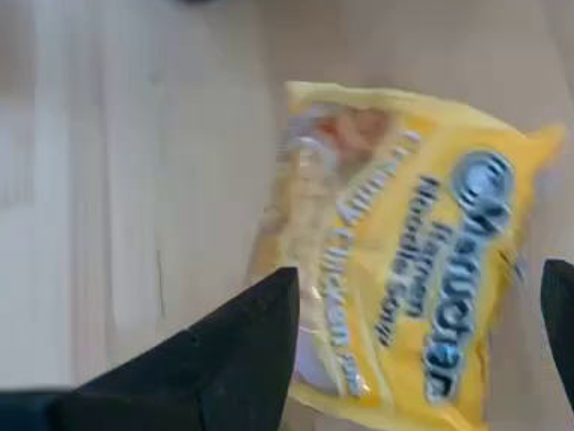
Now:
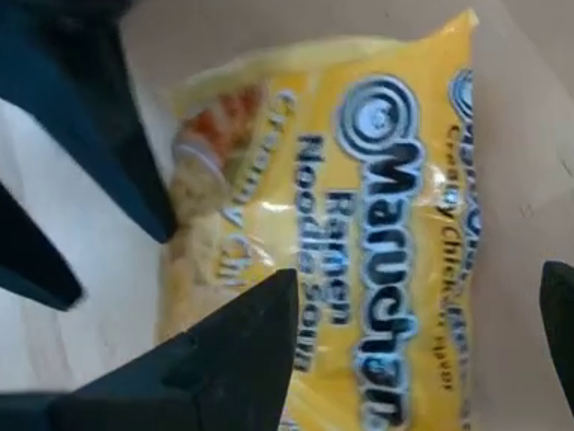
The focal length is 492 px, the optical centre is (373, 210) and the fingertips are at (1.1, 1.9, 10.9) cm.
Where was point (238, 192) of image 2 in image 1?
[351, 196]
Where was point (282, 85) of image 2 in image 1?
[411, 126]
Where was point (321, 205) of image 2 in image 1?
[425, 229]
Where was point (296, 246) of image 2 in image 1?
[395, 252]
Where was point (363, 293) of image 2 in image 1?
[436, 299]
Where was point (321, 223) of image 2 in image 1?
[420, 242]
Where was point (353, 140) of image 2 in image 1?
[460, 191]
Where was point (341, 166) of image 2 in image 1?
[448, 207]
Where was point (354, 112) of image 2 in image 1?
[466, 169]
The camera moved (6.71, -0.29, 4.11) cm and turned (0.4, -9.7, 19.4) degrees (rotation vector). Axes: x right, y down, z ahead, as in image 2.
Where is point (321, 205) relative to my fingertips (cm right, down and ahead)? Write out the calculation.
In image 1: (425, 229)
Lens distortion: small
Corrected for the turn = (425, 229) rotated by (-0.4, 9.7, -19.4) degrees = (514, 200)
Disparity in x = 514 - 321 = 193 px
Pixels from centre = 514 - 373 = 141 px
Depth = (focal length * move right - pixels from centre * move ahead) / disparity = (492 * 6.71 - 141 * 4.11) / 193 = (3301.32 - 579.51) / 193 = 2721.81 / 193 = 14.1 cm
Right of the camera = (x - centre x) * depth / focal length = (321 - 373) * 14.1 / 492 = -1.5 cm
Down from the camera = (y - centre y) * depth / focal length = (205 - 210) * 14.1 / 492 = -0.1 cm
Offset = (right, down, depth) - fingertips = (-1.5, -0.1, 14.1) - (1.1, 1.9, 10.9) = (-2.6, -2.0, 3.2) cm
Would the fingertips close on that exact spot? no
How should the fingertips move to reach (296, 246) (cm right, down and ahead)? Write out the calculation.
In image 1: (395, 252)
Lens distortion: small
Corrected for the turn = (395, 252) rotated by (-0.4, 9.7, -19.4) degrees = (492, 232)
Disparity in x = 492 - 296 = 196 px
Pixels from centre = 492 - 373 = 119 px
Depth = (focal length * move right - pixels from centre * move ahead) / disparity = (492 * 6.71 - 119 * 4.11) / 196 = (3301.32 - 489.09) / 196 = 2812.23 / 196 = 14.3 cm
Right of the camera = (x - centre x) * depth / focal length = (296 - 373) * 14.3 / 492 = -2.2 cm
Down from the camera = (y - centre y) * depth / focal length = (246 - 210) * 14.3 / 492 = 1.0 cm
Offset = (right, down, depth) - fingertips = (-2.2, 1.0, 14.3) - (1.1, 1.9, 10.9) = (-3.3, -0.9, 3.4) cm
Would the fingertips close on that exact spot? no
